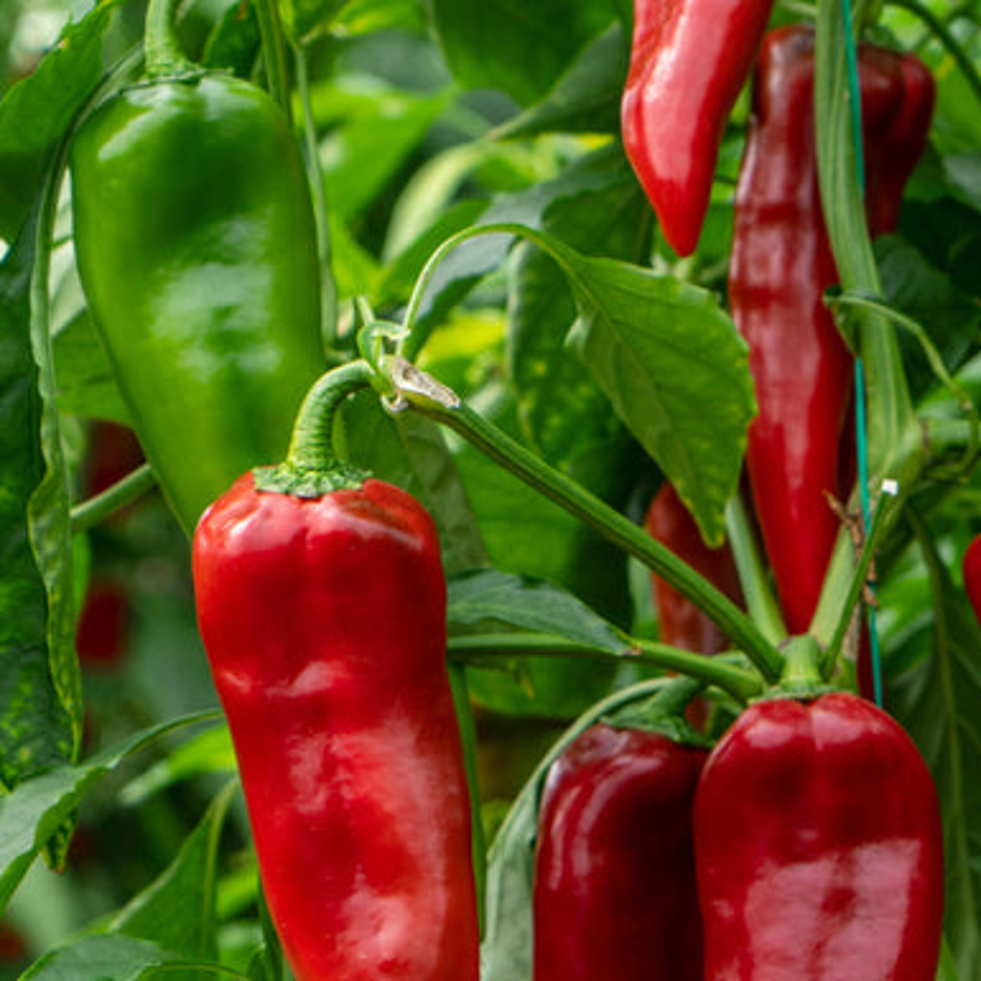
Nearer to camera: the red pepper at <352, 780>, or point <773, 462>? the red pepper at <352, 780>
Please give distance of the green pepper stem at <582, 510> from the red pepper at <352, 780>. 7.7 cm
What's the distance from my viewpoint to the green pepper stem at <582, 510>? 64.0 cm
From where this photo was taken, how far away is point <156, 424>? 65.1 cm
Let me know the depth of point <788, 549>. 72.9 cm
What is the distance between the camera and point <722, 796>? 65.8 cm
